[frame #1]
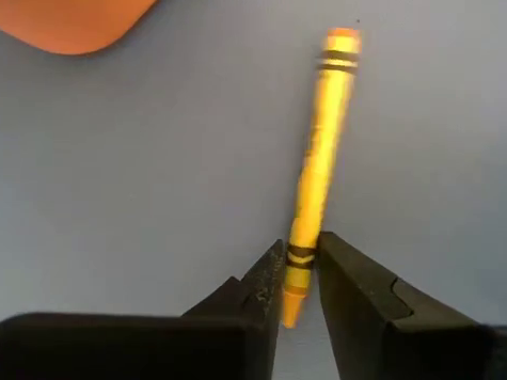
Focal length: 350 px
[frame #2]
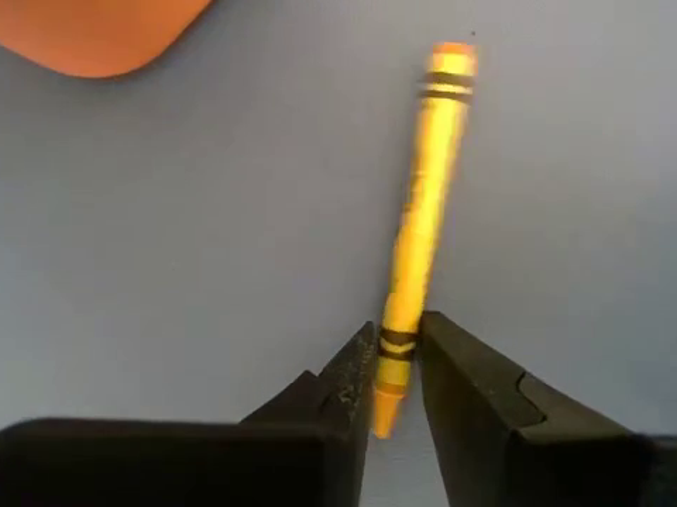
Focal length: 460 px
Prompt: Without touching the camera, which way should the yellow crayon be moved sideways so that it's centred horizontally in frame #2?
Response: left

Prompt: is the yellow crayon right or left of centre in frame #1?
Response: right

